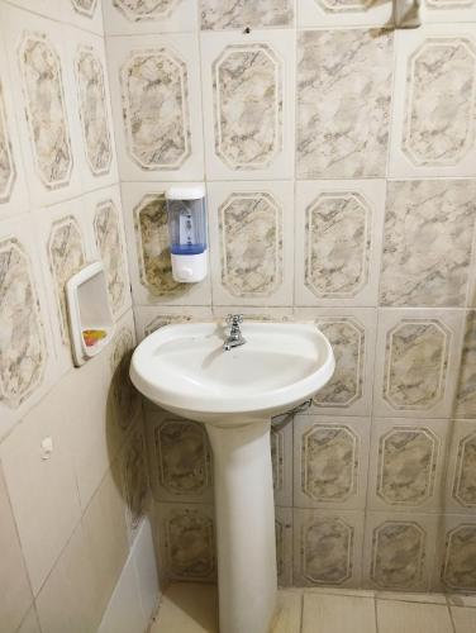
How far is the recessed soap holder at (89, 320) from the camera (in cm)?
118.2
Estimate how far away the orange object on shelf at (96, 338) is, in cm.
117.8
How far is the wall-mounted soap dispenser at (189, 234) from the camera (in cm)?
130.8
